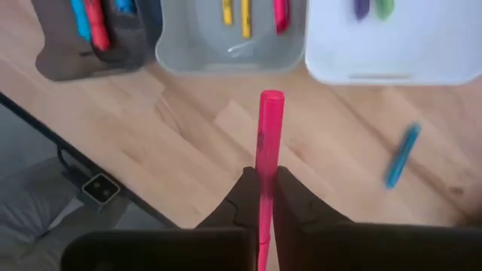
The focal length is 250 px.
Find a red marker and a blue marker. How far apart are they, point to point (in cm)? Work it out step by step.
Red marker: at (101, 41), depth ≈ 30.1 cm
Blue marker: at (414, 130), depth ≈ 28.6 cm
Gap across the image ≈ 39.5 cm
Depth gap = 30.1 - 28.6 = 1.5 cm
Straight-line distance = √(gap across the image² + depth gap²) = √(39.5² + 1.5²) = 39.5 cm
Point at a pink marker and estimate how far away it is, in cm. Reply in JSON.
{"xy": [272, 101], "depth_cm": 9.1}
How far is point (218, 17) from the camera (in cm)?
27.7
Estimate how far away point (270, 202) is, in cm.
9.3
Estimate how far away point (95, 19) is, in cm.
29.1
